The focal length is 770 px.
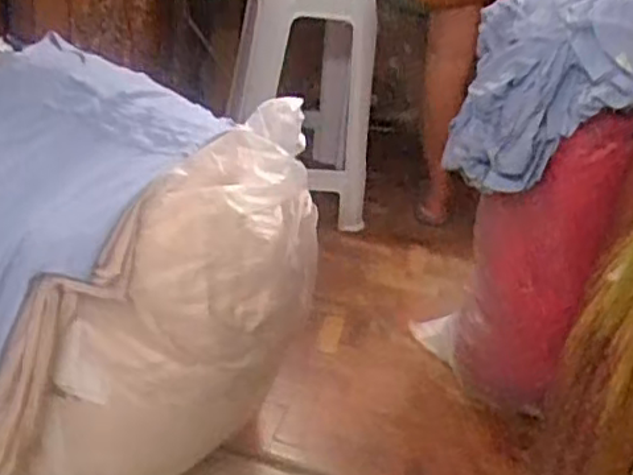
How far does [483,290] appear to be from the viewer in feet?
4.887

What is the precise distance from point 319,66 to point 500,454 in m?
1.099

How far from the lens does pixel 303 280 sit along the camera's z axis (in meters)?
1.094

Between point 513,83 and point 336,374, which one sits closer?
point 513,83

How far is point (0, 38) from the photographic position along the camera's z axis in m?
1.083

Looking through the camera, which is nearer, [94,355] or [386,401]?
[94,355]

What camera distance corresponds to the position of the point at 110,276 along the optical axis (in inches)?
37.70

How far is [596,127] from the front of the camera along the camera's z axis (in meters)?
1.072

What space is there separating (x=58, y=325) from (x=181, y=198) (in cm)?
23.5

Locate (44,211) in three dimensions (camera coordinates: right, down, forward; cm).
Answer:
(-36.7, -3.5, 102.5)

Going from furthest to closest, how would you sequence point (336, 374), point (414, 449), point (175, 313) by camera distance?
point (336, 374) > point (414, 449) > point (175, 313)

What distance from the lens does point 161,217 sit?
95.3cm

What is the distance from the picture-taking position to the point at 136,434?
1.068 metres

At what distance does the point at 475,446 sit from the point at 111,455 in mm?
623

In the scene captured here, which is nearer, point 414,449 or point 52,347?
point 52,347

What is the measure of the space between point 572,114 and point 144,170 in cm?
58.7

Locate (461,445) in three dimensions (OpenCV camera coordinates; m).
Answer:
(0.251, 0.360, 1.356)

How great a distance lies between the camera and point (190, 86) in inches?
92.06

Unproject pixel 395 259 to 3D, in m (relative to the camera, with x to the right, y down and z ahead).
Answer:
(0.194, 0.053, 1.903)

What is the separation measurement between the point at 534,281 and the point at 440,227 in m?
0.789

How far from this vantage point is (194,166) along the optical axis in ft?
3.190

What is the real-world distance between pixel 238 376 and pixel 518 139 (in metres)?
0.521

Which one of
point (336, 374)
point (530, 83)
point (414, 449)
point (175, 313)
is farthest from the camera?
point (336, 374)
